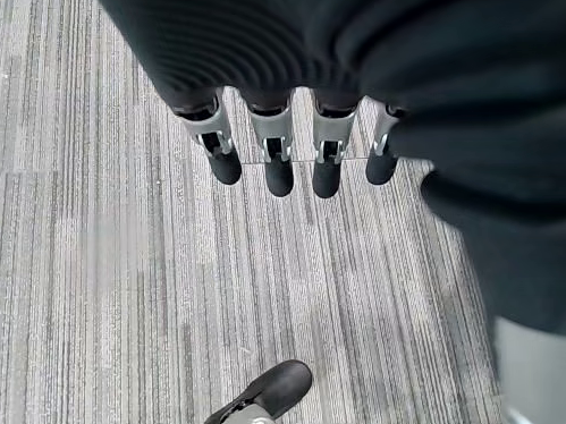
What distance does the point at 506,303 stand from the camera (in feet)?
0.325

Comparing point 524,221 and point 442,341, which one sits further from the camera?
point 442,341

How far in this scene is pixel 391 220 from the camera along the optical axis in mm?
647

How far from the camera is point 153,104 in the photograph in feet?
2.180

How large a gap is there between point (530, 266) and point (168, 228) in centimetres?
57.2

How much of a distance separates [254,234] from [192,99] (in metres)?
0.501

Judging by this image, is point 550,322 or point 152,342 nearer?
point 550,322

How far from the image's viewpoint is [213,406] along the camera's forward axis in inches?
20.41

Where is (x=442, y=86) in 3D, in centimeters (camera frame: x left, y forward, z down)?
(-3.1, 6.7, -2.4)

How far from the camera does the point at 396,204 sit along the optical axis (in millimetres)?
658

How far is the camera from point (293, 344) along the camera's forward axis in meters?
0.558

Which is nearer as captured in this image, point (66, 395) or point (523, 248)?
point (523, 248)

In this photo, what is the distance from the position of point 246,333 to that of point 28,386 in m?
0.304

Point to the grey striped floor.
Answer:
[76,283]

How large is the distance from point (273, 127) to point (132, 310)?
475mm

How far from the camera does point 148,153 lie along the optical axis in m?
0.634

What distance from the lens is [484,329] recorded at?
1.963 feet

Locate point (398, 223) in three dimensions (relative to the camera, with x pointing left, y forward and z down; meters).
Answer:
(-0.217, 0.646, 0.023)
